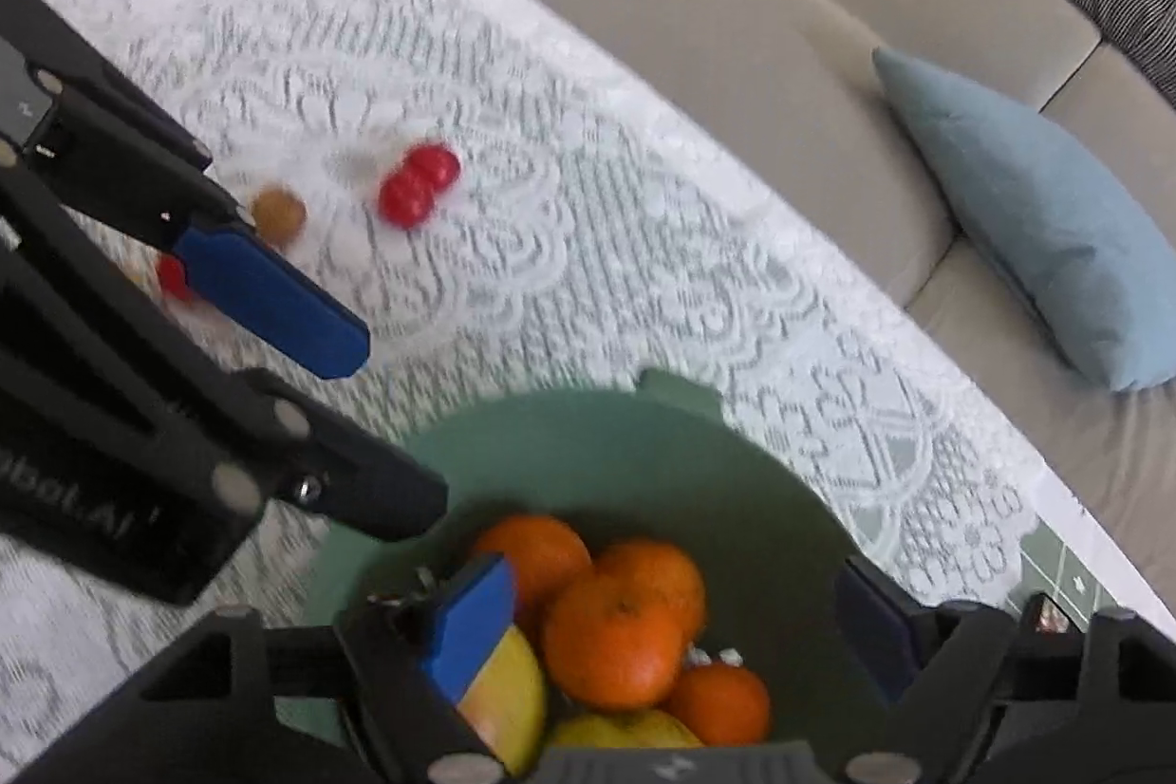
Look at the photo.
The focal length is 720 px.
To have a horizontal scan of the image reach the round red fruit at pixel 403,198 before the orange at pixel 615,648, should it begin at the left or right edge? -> Left
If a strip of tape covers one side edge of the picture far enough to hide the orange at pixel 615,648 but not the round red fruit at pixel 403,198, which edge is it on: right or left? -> Right
